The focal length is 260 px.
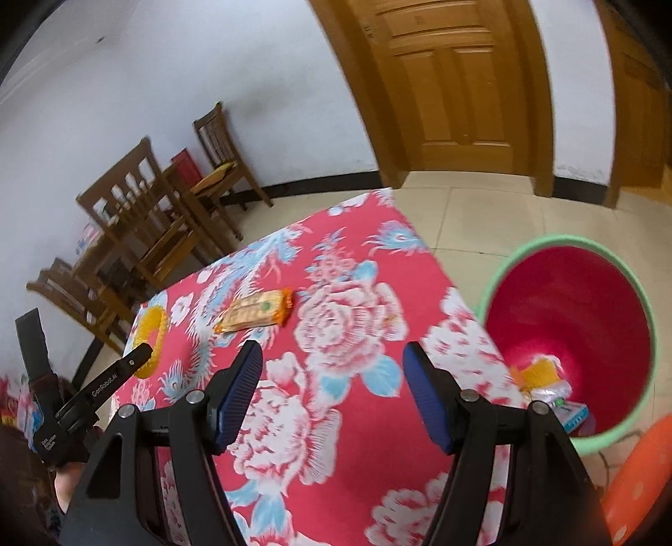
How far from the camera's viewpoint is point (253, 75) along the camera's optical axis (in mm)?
1163

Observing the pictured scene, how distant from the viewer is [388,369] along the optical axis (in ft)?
0.672

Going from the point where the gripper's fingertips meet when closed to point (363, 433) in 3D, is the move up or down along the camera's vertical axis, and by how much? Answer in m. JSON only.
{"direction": "down", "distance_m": 0.084}

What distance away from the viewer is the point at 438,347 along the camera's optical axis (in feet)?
0.657

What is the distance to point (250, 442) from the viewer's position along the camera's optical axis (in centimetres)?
19.7

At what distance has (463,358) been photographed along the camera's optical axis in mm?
184

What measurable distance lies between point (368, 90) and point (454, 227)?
0.813 metres

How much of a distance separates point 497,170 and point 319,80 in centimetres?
111.5

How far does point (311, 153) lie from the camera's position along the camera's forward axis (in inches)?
59.76

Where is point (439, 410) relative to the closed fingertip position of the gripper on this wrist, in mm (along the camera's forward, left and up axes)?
(-58, -33, -7)

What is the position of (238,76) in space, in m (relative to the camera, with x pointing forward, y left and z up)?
(1.189, 0.606, 1.287)

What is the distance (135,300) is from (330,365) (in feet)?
5.010

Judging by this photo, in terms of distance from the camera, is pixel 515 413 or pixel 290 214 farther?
pixel 290 214

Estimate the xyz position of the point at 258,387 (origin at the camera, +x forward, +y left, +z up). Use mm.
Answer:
(237, 76, -111)

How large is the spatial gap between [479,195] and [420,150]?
18.48 inches

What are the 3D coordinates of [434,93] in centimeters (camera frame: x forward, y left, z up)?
(103.6, -53.6, 98.3)

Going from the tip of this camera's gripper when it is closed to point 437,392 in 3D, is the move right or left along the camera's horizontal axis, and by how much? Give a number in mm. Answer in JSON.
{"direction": "right", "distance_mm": 34}

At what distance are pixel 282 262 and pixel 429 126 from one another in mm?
1341

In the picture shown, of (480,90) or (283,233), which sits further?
(480,90)

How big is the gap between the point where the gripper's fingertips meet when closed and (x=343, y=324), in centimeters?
12.6

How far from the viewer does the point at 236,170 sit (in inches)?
63.50

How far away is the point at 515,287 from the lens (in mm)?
264

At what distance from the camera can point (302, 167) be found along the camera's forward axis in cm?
163.5

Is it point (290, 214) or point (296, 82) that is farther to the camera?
point (290, 214)

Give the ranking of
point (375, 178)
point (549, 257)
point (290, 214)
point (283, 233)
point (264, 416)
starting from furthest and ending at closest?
point (290, 214)
point (375, 178)
point (283, 233)
point (549, 257)
point (264, 416)

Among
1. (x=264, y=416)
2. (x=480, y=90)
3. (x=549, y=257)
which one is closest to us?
(x=264, y=416)

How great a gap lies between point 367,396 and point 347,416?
2.4cm
